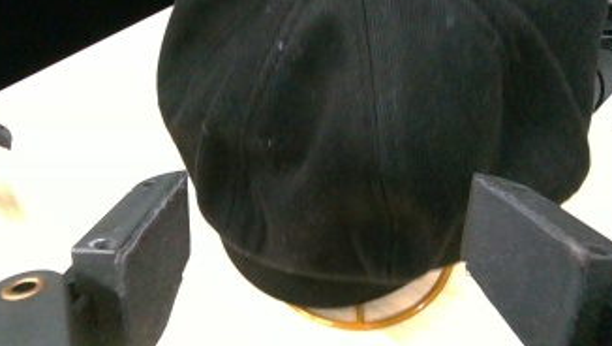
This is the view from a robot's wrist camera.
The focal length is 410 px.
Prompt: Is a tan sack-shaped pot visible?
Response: no

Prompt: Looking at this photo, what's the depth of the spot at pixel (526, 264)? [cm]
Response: around 8.0 centimetres

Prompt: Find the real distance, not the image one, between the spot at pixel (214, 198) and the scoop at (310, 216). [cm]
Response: no scoop in view

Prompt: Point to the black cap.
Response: (378, 110)

